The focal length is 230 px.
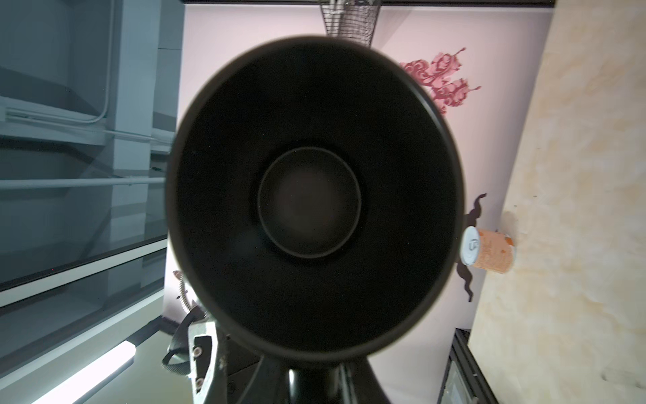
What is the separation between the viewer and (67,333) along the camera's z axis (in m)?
1.74

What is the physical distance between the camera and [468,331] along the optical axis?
22.68 inches

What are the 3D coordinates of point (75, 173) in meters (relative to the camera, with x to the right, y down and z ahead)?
(-2.093, -0.152, 1.989)

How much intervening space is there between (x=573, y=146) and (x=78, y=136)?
258.6cm

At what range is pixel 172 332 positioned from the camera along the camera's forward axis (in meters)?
0.79

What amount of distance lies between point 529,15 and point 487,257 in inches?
19.58

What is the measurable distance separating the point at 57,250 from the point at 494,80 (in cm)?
313.1

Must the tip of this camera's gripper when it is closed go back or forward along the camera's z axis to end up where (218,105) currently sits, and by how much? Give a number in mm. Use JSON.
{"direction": "back", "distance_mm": 24}

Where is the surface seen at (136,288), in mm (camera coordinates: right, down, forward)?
(-1757, 902, 2248)

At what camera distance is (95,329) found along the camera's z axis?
71.66 inches

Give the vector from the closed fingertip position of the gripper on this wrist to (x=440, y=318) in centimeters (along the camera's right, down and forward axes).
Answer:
(33.8, 26.3, 50.2)

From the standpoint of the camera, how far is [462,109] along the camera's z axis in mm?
543

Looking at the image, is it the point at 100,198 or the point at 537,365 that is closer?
the point at 537,365

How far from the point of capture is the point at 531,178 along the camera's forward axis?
1.339 ft

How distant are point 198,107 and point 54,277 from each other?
2.09m

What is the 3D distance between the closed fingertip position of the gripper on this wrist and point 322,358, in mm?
38

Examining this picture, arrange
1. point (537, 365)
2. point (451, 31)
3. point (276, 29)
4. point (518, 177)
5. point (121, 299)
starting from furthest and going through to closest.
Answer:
point (121, 299) > point (276, 29) > point (451, 31) > point (518, 177) > point (537, 365)

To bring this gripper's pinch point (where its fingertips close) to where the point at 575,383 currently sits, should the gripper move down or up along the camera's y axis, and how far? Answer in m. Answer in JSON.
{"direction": "down", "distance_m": 0.164}

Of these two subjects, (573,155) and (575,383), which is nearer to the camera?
(575,383)

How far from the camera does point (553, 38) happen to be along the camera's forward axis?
0.42m

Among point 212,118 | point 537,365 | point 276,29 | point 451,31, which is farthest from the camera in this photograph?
point 276,29

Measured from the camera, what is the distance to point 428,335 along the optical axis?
609mm

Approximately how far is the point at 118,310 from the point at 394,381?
2.47m

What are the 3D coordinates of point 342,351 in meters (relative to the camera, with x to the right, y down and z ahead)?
(0.008, 0.038, 0.058)

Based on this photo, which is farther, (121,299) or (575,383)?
(121,299)

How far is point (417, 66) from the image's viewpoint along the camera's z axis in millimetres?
562

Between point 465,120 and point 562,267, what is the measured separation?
13.64 inches
